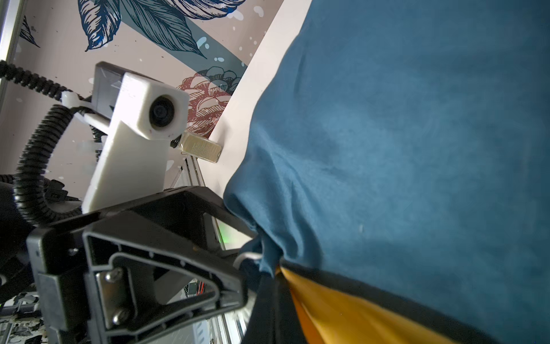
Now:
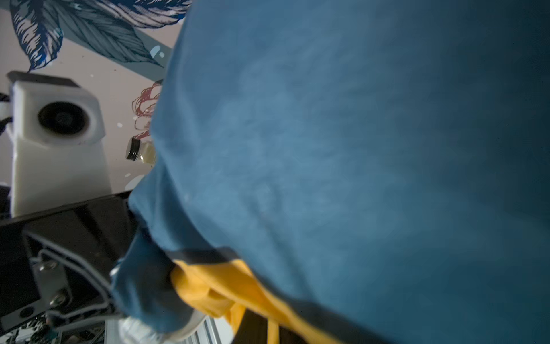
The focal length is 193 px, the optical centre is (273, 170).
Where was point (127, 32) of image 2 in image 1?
[179, 21]
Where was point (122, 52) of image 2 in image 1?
[171, 39]
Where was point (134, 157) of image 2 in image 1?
[175, 144]
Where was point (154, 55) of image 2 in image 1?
[200, 46]
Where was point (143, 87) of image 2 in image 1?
[185, 76]
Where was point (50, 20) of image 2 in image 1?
[111, 4]
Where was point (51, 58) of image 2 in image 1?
[108, 40]
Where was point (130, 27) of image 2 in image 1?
[182, 16]
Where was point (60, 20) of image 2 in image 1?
[120, 4]
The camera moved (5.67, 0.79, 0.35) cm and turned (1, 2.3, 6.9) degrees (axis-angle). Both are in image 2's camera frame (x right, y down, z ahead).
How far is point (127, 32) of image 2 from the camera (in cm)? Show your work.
Match in image 1: (179, 21)
Lens distortion: small, but non-square pixels can throw off triangulation
Depth ≈ 41.9 cm
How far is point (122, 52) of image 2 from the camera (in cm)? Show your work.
Match in image 1: (171, 39)
Lens distortion: small, but non-square pixels can throw off triangulation
Depth ≈ 43.0 cm
